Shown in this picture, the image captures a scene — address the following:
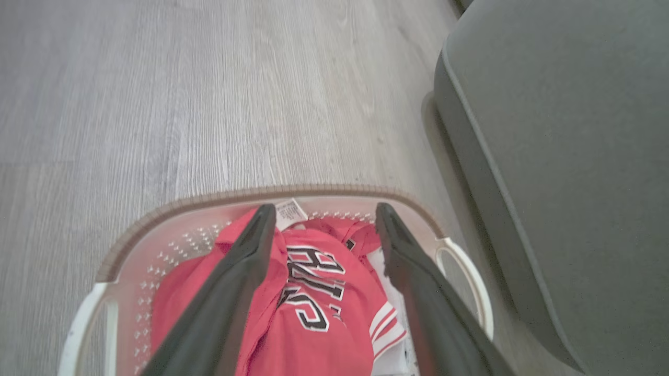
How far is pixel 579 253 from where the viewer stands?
273mm

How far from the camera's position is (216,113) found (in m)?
0.40

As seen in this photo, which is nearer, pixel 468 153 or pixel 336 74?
pixel 468 153

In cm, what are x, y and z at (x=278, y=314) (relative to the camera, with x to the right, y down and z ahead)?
(-4.4, 10.9, 20.4)

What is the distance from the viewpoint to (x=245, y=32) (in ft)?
1.56

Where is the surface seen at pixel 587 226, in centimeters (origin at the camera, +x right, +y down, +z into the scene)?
(27.8, 5.2, 26.5)

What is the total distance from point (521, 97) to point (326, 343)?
0.36 meters

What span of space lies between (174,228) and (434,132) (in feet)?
1.60

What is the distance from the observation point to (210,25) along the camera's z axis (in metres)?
0.46

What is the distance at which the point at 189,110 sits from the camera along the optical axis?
1.263 feet

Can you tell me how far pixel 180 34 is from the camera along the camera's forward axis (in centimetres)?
43.1

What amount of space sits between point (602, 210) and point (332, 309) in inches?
11.67

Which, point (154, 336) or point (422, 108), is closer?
point (154, 336)

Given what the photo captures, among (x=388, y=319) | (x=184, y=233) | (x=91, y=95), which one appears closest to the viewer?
(x=184, y=233)

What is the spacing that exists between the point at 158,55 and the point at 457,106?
494 millimetres

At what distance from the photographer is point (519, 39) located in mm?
321

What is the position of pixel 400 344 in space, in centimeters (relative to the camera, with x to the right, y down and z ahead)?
(8.1, 19.6, 29.9)

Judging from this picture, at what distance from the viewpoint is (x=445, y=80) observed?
43.9cm

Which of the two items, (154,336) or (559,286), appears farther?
(559,286)

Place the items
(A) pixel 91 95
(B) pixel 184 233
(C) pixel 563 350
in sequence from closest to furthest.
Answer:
(B) pixel 184 233 < (C) pixel 563 350 < (A) pixel 91 95

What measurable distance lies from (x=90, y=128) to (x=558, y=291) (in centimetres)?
63.4

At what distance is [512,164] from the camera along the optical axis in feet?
1.11

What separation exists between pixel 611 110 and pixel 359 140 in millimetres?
321
